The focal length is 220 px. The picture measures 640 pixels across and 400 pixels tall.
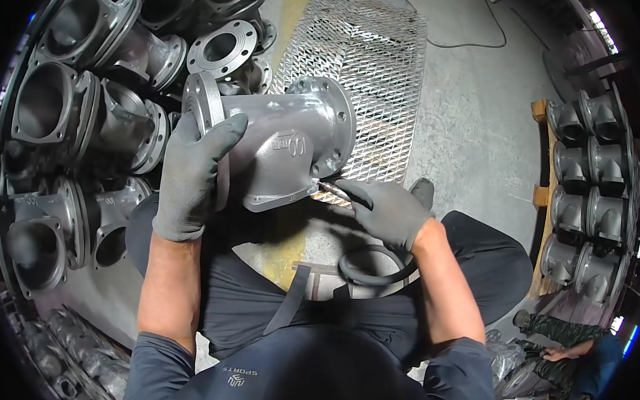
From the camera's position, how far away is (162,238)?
7.77 inches

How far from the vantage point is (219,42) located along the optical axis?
18.71 inches

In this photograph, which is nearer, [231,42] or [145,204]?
[145,204]

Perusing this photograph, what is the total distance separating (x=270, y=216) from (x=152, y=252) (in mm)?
507

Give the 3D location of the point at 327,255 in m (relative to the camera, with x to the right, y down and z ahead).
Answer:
(0.024, 0.187, 0.742)

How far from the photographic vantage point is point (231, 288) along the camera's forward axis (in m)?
0.33

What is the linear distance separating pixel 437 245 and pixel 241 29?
68.4cm

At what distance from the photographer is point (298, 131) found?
337 millimetres

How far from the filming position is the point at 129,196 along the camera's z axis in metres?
0.45

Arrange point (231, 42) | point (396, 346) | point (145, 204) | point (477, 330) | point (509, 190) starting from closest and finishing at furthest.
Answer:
point (477, 330) < point (145, 204) < point (396, 346) < point (231, 42) < point (509, 190)

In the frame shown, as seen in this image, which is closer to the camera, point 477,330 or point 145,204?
point 477,330

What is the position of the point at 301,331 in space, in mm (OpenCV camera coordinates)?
(-29, 202, 300)

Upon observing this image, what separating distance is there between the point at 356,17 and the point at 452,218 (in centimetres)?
66.7

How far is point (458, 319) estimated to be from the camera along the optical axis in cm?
22.9

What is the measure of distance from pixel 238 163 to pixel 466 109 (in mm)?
897

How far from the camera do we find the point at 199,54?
460 mm

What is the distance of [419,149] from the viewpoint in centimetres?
73.0

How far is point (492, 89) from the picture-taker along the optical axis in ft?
2.37

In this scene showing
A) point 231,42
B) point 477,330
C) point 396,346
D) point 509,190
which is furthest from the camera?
point 509,190

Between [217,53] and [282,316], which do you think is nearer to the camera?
[282,316]

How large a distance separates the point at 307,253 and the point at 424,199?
434 millimetres

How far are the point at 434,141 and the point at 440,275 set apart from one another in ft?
2.06

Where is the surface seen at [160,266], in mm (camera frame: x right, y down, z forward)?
(-187, 78, 202)
